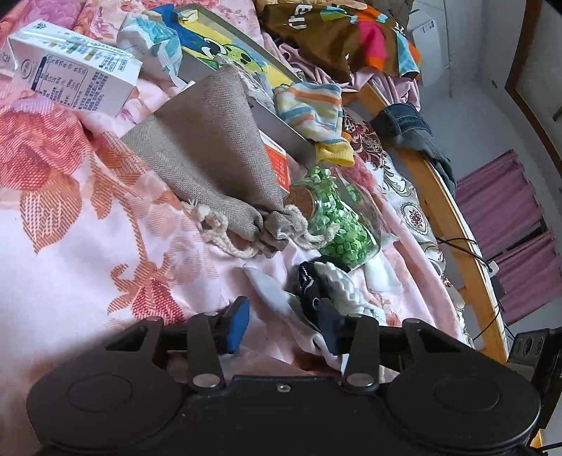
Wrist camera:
What's the straight distance from the surface at [415, 174] over to the surface at [396, 180] (centimeters)? Return JSON.
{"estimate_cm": 11.9}
What's the straight distance from the surface at [242, 221] over to the surface at [392, 237] (centimeters)? Return JSON.
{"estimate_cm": 23.9}
What's the straight distance from the surface at [241, 99] over to the surface at [179, 335] (centimeters)? Return JSON.
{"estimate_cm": 15.2}
Would the surface at [242, 221] be farther from the viewpoint than the surface at [392, 237]? Return JSON.
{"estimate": false}
Nearer to camera: the surface at [396, 180], or the surface at [179, 335]? Return JSON.
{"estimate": "surface at [179, 335]"}
